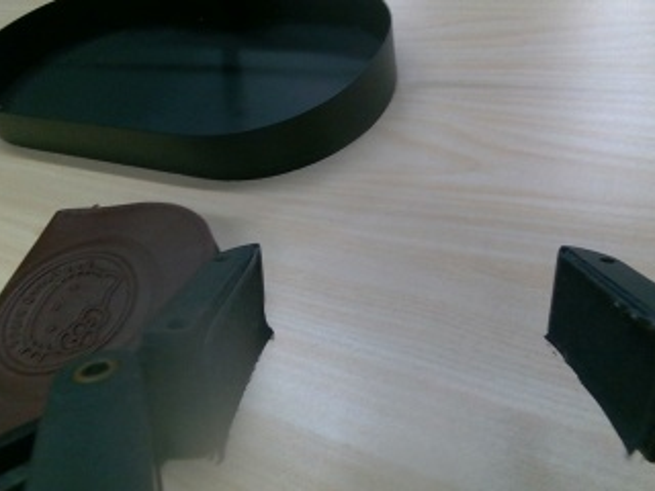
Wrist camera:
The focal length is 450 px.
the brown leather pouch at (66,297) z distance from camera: 16.7 centimetres
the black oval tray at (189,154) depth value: 22.2 centimetres
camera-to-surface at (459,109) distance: 22.5 centimetres
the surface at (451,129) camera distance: 21.7 centimetres
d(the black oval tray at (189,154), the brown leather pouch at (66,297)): 8.8 centimetres
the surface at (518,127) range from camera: 20.7 centimetres
